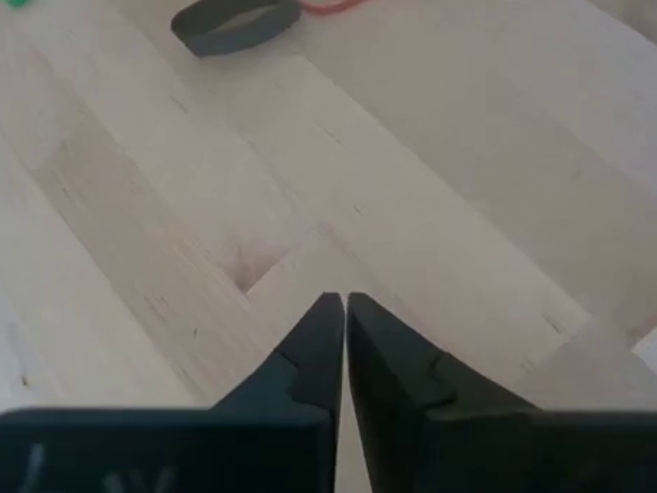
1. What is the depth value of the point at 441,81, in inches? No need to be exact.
Roughly 8 inches.
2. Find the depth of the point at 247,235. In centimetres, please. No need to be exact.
That's 21 centimetres.
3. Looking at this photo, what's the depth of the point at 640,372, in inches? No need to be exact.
7 inches or so.
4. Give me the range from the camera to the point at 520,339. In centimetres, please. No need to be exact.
The depth is 18 centimetres.
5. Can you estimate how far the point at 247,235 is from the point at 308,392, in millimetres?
About 149 millimetres.
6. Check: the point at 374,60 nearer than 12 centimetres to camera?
No.
